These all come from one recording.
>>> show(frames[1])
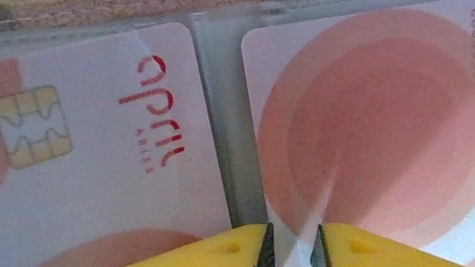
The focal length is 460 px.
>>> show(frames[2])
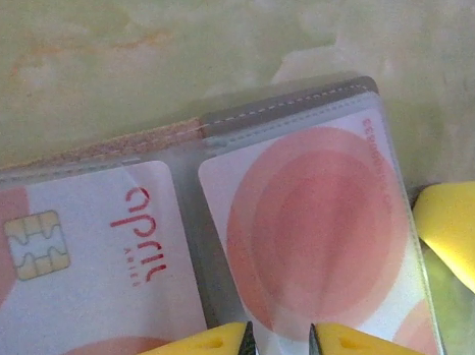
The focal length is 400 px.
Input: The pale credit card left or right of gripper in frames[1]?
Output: left
